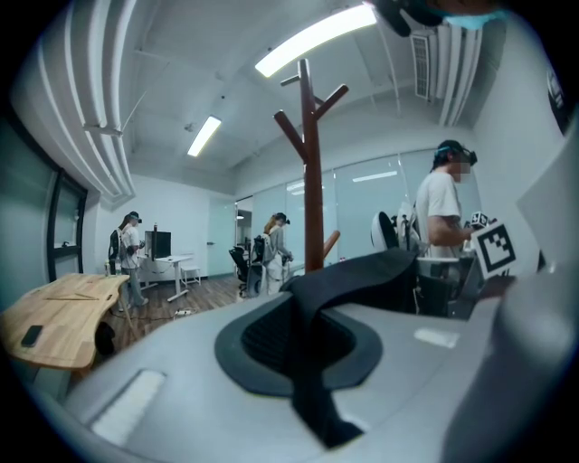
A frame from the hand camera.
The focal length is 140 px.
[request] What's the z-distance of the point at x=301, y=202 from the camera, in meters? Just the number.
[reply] 2.72
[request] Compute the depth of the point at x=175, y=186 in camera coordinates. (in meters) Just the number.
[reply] 2.90
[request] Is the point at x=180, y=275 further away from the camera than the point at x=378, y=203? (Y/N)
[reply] Y
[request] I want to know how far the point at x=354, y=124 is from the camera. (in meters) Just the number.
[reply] 2.13
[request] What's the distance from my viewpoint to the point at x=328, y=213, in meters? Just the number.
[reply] 2.35
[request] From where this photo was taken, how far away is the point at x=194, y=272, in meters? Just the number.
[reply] 3.16
